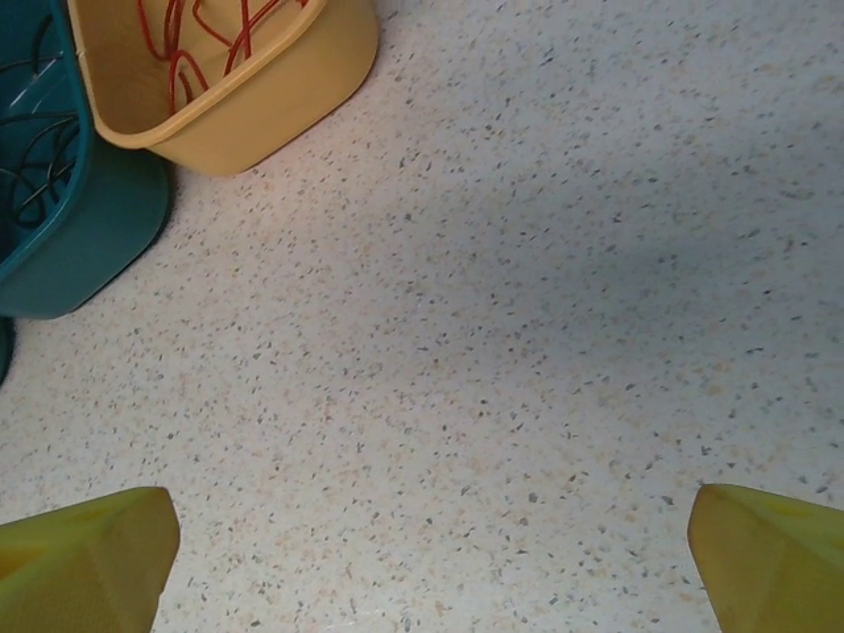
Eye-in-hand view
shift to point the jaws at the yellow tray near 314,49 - left: 0.054 m and up: 0.081 m
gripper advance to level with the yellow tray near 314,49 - 0.207 m
